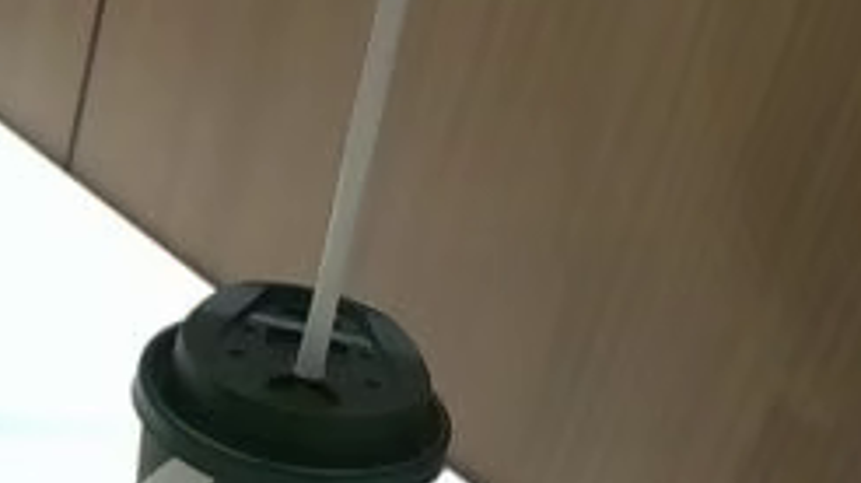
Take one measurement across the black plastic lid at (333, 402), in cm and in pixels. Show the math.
Actual span ~ 8.8 cm
Opposite edges: (144, 355), (450, 431)
Apparent span = sqrt((450 - 144)**2 + (431 - 355)**2) = 315 px
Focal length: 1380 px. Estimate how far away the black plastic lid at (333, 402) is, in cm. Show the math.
Depth = focal length * actual span / apparent span = 1380 * 8.8 / 315 = 38.6 cm
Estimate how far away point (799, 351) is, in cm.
46.1
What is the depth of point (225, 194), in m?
0.65
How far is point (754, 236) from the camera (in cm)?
46.8
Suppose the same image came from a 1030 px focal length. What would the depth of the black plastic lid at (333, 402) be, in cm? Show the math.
Depth = focal length * actual span / apparent span = 1030 * 8.8 / 315 = 28.8 cm
